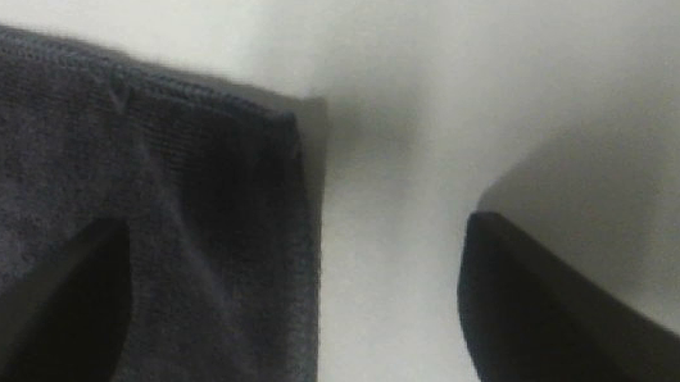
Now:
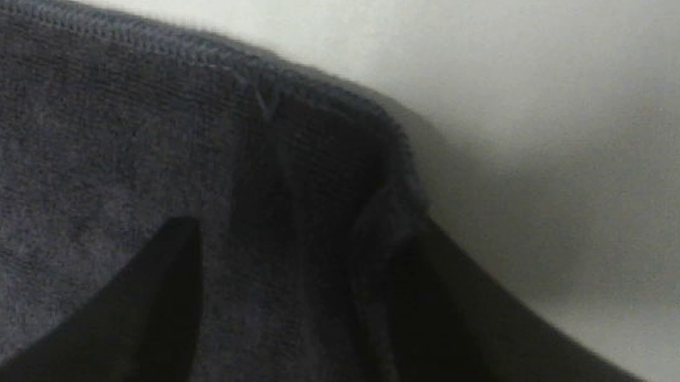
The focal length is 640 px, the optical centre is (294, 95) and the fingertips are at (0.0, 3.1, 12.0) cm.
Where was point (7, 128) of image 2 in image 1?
out of view
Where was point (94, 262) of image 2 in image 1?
out of view
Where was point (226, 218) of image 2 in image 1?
[99, 203]
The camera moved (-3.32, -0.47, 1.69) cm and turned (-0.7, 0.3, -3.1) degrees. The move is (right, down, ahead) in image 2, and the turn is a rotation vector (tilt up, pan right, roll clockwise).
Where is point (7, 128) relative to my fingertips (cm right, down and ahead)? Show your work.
Same point in image 1: out of view, so can't triangulate
Estimated depth ≈ 15.0 cm
Right of the camera = (x − centre x) × depth ÷ focal length = (7 − 294) × 15.0 ÷ 640 = -6.7 cm
Down from the camera = (y − centre y) × depth ÷ focal length = (128 − 95) × 15.0 ÷ 640 = 0.8 cm
Offset = (right, down, depth) − fingertips = (-6.7, 0.8, 15.0) − (0.0, 3.1, 12.0) = (-6.7, -2.3, 3.0) cm
Would the fingertips close on that exact spot? no
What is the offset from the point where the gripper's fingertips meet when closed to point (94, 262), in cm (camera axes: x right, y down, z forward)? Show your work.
Same point in image 1: out of view, so can't triangulate
Estimated depth ≈ 14.9 cm
Right of the camera = (x − centre x) × depth ÷ focal length = (94 − 294) × 14.9 ÷ 640 = -4.7 cm
Down from the camera = (y − centre y) × depth ÷ focal length = (262 − 95) × 14.9 ÷ 640 = 3.9 cm
Offset = (right, down, depth) − fingertips = (-4.7, 3.9, 14.9) − (0.0, 3.1, 12.0) = (-4.7, 0.8, 2.9) cm
Would the fingertips close on that exact spot? no
